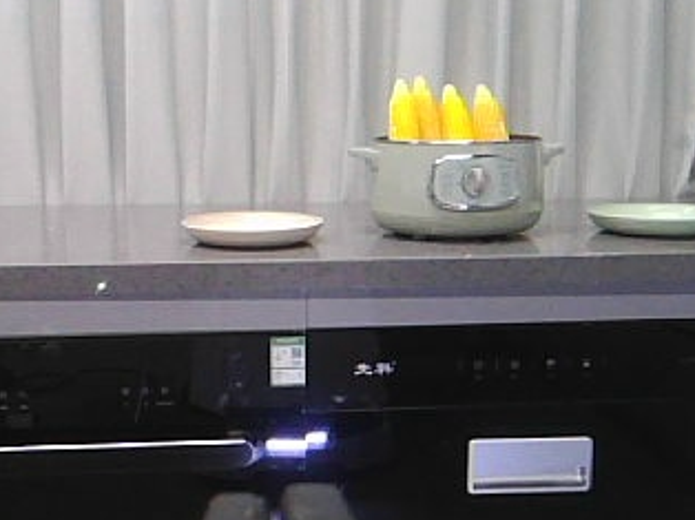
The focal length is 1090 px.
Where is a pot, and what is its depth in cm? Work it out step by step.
Position in the image: (434, 189)
Edges: (373, 188), (543, 186)
Size in pixels = sqrt((543 - 373)^2 + (188 - 186)^2) = 170 px
Physical size: about 23.7 cm
Depth = focal length * physical size / size in pixels = 1090 * 23.7 / 170 = 152.0 cm
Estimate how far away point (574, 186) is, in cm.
204.0
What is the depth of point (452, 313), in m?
1.34
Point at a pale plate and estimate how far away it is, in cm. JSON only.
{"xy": [246, 229], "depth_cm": 146.5}
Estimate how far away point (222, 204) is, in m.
1.97
